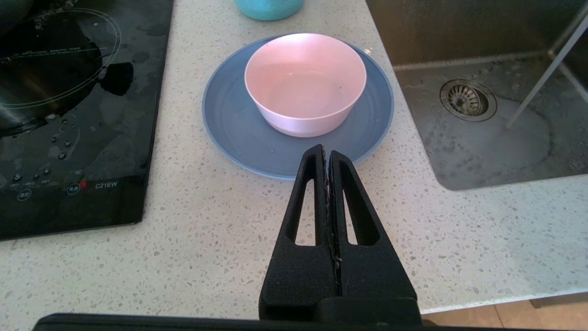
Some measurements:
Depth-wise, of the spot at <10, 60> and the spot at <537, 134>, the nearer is the spot at <10, 60>.
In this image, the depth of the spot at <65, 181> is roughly 0.29 m.
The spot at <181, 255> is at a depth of 0.26 m.
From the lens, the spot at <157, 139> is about 0.32 m away.
